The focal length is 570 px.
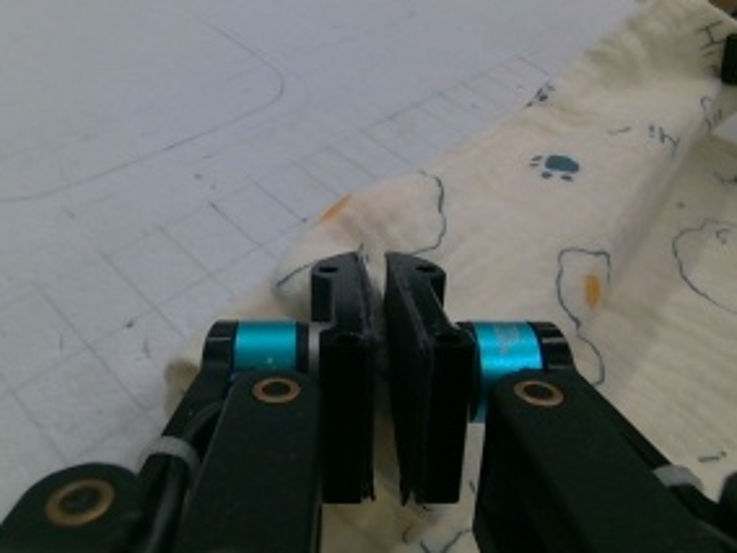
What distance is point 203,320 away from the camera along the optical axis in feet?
0.497

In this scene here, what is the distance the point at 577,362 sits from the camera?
174mm

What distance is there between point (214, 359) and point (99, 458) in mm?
60

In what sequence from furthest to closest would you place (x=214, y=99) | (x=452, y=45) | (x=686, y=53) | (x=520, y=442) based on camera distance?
(x=452, y=45)
(x=686, y=53)
(x=214, y=99)
(x=520, y=442)

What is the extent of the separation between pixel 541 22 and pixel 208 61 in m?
0.231

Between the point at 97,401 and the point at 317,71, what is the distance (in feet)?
0.609

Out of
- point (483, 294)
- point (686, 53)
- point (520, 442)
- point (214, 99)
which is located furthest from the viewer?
point (686, 53)

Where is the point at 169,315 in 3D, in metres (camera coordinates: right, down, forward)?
(-0.054, 0.011, 0.150)

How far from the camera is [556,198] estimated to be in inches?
7.04

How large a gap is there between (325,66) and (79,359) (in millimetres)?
185

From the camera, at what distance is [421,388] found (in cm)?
8.1

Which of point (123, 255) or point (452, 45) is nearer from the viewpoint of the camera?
point (123, 255)

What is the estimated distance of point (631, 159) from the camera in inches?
7.86

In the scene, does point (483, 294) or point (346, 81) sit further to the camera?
point (346, 81)

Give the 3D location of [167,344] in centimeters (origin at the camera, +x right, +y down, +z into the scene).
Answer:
(-5.3, 1.8, 14.4)

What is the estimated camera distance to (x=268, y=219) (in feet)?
0.607

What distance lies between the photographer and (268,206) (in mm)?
189

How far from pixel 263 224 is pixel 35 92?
4.21 inches

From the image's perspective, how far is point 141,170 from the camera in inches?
7.32

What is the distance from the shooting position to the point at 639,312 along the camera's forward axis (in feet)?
0.648

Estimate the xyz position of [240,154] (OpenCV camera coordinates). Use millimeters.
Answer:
(-48, -45, 205)

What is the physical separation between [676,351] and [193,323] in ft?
0.497

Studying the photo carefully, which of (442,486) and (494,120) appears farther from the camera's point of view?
(494,120)
